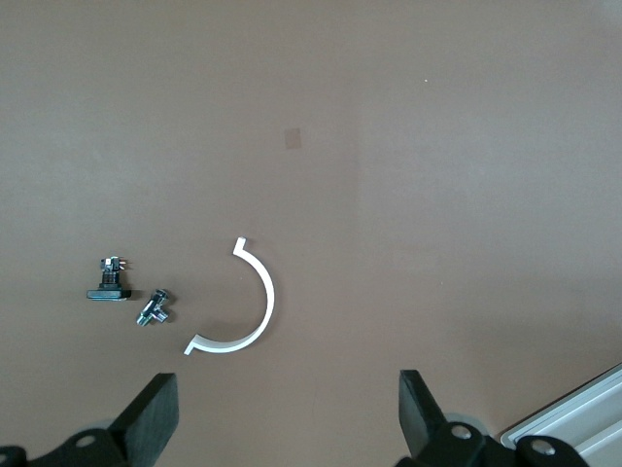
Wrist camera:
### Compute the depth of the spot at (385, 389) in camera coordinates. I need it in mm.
588 mm

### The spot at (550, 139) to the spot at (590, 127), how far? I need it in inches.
2.4 in

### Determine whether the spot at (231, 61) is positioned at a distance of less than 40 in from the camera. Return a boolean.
True

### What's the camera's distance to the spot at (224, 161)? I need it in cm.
56.3 cm

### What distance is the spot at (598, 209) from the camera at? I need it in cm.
56.9 cm

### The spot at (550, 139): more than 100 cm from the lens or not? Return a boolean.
False

